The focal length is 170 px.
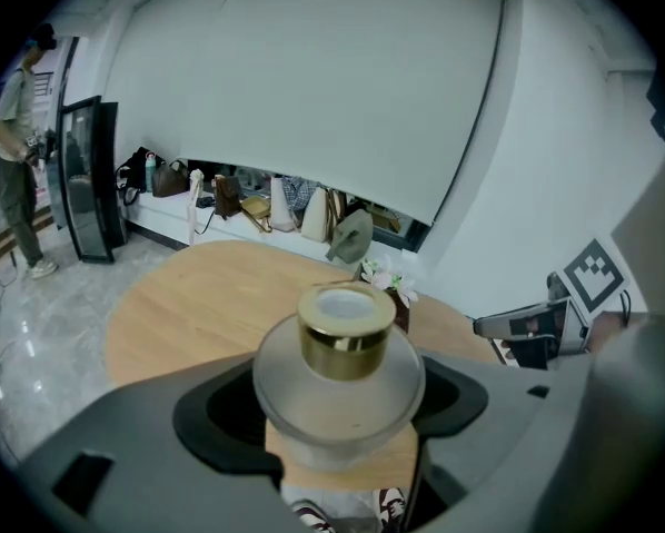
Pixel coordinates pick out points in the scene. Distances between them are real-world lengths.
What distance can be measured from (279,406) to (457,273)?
1008 millimetres

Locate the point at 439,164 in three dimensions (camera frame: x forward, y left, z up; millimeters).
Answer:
(710, -557, 542)

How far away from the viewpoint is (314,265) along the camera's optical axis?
0.51 meters

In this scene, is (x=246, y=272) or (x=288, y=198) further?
(x=288, y=198)

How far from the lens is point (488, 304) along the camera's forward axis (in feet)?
2.80

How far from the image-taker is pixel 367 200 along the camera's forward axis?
0.86 metres

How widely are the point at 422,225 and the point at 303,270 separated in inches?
36.28

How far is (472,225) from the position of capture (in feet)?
2.12

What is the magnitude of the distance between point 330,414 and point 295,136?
99.6 cm

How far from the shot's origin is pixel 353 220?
75.2 centimetres

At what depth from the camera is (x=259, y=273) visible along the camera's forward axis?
16.04 inches

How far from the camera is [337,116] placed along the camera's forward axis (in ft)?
2.15

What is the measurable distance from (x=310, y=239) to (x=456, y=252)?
733 mm

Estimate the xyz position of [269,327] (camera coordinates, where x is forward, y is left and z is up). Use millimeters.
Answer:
(292, 117, -114)

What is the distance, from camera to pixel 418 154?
70.2 cm

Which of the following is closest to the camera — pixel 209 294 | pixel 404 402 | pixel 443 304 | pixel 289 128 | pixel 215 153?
pixel 404 402

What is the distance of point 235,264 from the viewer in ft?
1.33

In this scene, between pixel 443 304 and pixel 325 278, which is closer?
pixel 325 278

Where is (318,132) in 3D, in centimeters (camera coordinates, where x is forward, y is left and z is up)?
(70.3, 7.2, 65.8)

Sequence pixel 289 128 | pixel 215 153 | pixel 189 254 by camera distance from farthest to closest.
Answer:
pixel 215 153
pixel 289 128
pixel 189 254

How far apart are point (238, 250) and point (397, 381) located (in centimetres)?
50.5

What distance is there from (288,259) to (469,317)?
120.3 cm

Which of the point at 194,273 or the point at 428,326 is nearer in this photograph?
the point at 194,273
